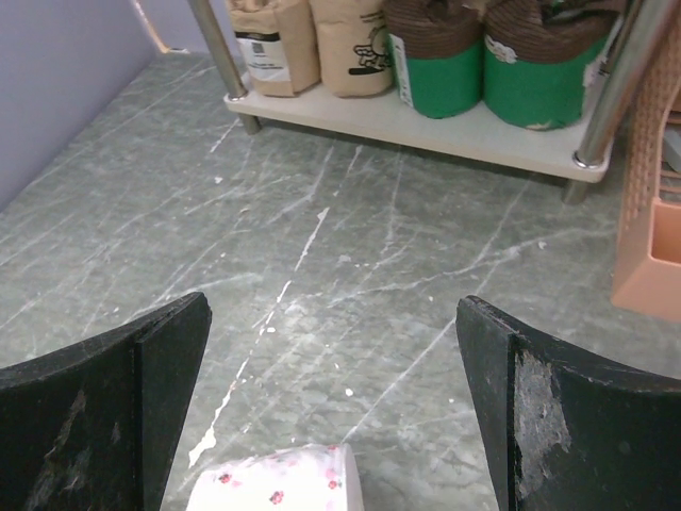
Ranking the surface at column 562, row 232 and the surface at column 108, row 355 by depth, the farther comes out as the surface at column 562, row 232.
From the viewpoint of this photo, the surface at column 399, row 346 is 42.9 centimeters away.
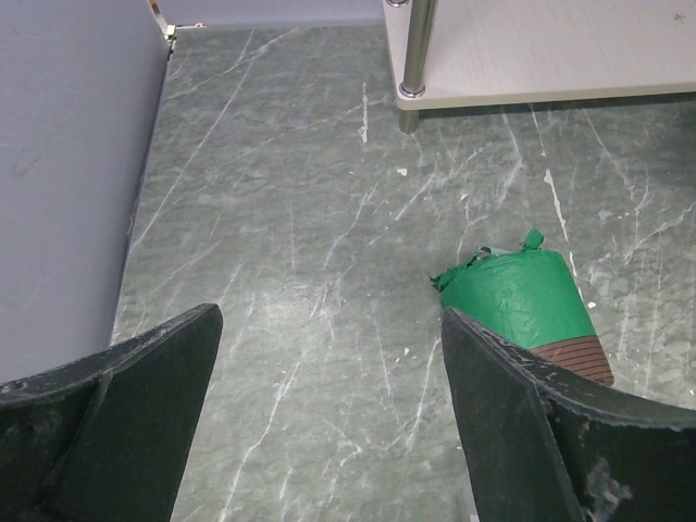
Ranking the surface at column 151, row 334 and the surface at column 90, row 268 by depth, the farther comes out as the surface at column 90, row 268.
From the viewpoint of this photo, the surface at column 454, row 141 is 54.2 centimeters away.
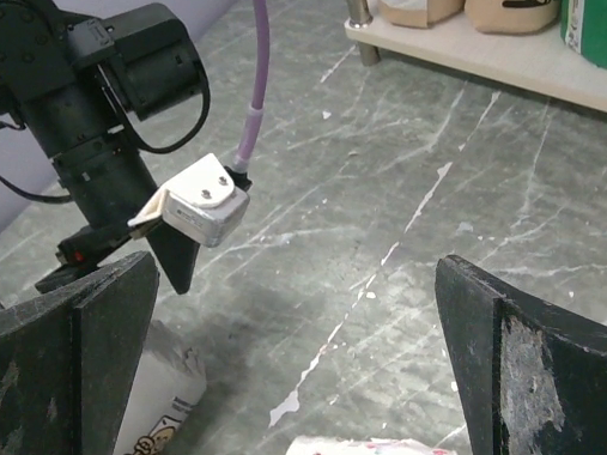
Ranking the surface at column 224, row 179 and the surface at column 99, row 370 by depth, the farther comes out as the surface at column 224, row 179.
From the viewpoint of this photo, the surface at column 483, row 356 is 11.3 centimeters away.
